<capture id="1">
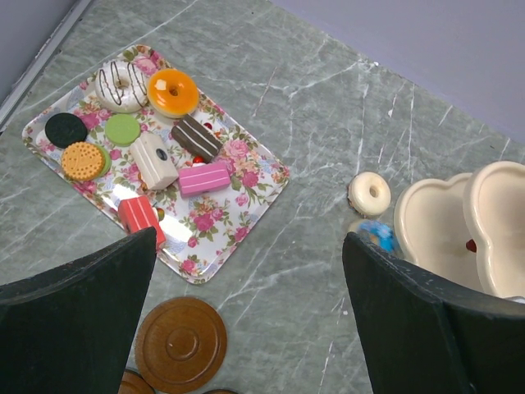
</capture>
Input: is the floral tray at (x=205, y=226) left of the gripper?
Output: yes
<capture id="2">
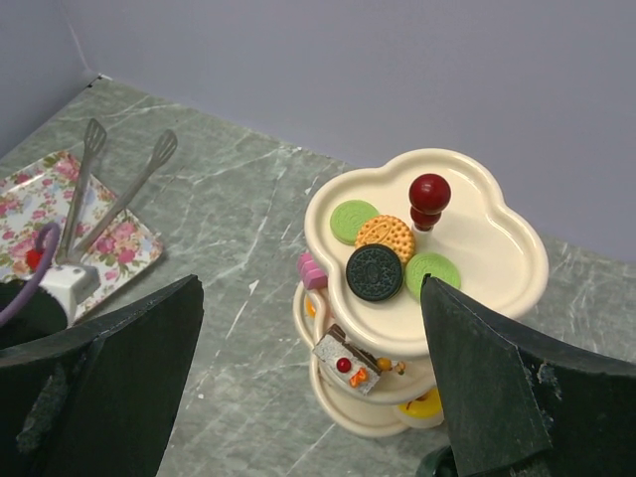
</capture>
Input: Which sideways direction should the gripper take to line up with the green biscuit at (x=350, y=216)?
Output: right
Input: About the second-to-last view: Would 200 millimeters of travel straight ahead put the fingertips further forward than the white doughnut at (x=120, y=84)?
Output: no
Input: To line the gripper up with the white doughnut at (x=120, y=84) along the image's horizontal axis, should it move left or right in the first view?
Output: left
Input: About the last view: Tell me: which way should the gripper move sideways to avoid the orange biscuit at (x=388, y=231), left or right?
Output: left
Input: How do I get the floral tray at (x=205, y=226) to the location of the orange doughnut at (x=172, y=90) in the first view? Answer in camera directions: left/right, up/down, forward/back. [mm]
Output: left 48, then up 187, then forward 9
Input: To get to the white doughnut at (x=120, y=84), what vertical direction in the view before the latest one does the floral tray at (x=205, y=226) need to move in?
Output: up
